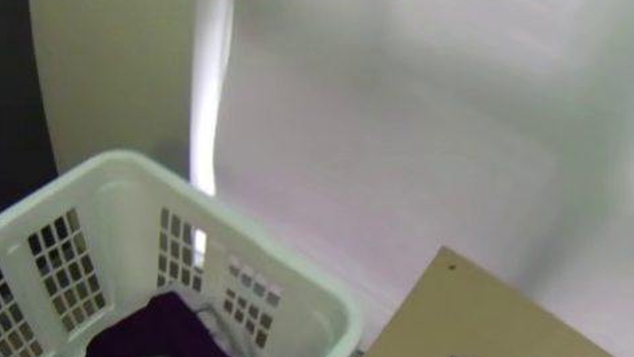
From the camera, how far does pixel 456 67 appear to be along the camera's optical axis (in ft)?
1.679

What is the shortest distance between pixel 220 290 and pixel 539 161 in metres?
0.433

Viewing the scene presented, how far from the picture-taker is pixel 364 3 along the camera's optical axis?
52.9cm

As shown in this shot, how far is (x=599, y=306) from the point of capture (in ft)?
1.747

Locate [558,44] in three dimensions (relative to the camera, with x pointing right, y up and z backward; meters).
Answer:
(0.257, 0.153, -0.436)

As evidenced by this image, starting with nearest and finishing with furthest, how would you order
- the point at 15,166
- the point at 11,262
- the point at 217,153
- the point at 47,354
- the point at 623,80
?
the point at 623,80 < the point at 11,262 < the point at 47,354 < the point at 217,153 < the point at 15,166

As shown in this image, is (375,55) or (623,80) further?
(375,55)

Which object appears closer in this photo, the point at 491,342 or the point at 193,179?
the point at 491,342

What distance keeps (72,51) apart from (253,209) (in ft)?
1.698

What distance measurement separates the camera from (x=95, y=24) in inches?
30.28

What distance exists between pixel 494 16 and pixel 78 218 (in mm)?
567

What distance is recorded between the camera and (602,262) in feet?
1.675

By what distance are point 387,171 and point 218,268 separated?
10.23 inches

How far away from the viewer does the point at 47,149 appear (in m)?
1.089

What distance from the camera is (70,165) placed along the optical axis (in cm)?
108.2

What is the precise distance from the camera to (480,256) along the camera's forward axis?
60.9cm

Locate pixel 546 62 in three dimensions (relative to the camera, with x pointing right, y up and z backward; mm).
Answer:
(248, 135, -452)

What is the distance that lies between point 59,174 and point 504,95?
3.734ft

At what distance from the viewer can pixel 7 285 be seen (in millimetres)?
481

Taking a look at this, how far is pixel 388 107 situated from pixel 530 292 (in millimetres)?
323

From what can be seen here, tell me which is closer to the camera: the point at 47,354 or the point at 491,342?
the point at 491,342

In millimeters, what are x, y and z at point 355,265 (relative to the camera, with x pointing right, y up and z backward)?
(63, -141, -743)

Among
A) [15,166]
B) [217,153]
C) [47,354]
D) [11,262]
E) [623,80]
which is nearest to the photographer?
[623,80]
